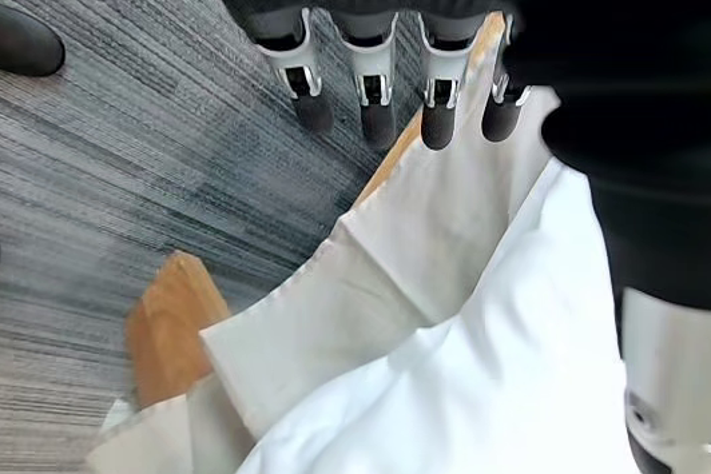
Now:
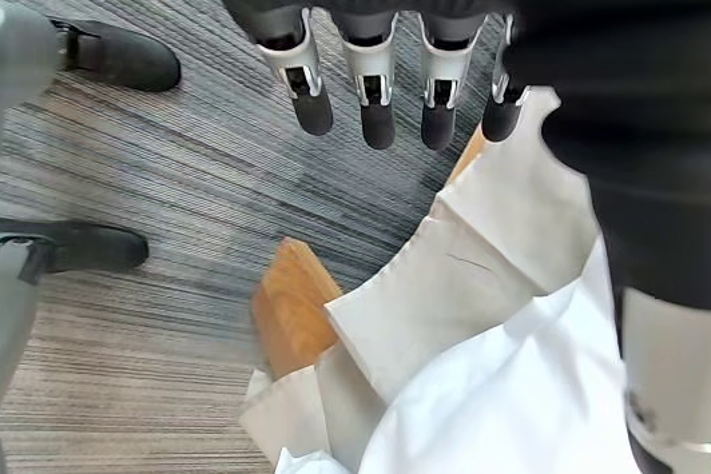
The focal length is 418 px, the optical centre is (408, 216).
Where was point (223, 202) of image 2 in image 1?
[101, 206]
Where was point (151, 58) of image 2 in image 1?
[29, 38]
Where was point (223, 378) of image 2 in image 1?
[82, 407]
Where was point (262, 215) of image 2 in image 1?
[149, 224]
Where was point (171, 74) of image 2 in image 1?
[52, 59]
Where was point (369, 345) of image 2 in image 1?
[248, 375]
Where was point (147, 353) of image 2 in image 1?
out of view
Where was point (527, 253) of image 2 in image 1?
[419, 284]
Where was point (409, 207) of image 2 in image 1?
[321, 228]
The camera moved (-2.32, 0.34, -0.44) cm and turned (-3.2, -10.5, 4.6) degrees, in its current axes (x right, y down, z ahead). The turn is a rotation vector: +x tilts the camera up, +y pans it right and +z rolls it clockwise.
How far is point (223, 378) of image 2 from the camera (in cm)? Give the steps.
Match in image 1: (82, 407)
Lens distortion: small
Corrected for the turn = (82, 407) rotated by (3.2, 10.5, -4.6) degrees = (209, 380)
Disparity in x = 209 − 223 = -14 px
Pixels from centre = 209 − 408 = -199 px
Depth = (focal length × move right − pixels from centre × move ahead) / disparity = (418 × (-2.32) − (-199) × (-0.44)) / (-14) = (-969.76 − 87.56) / (-14) = -1057.32 / (-14) = 75.5 cm
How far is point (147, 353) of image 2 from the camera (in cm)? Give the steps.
Match in image 1: out of view, so can't triangulate
Depth ≈ 66.8 cm
